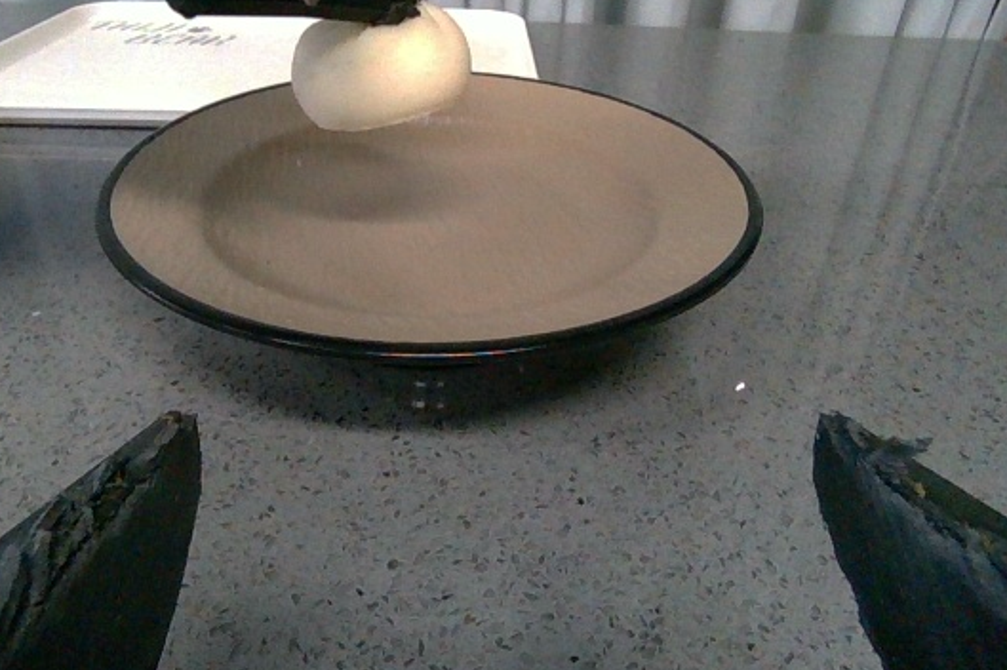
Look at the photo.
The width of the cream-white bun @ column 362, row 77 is 3.3 centimetres.
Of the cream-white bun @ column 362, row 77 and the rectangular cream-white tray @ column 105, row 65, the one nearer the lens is the cream-white bun.
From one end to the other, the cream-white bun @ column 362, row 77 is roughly 6.5 centimetres.
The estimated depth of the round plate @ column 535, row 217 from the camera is 29.7 centimetres.
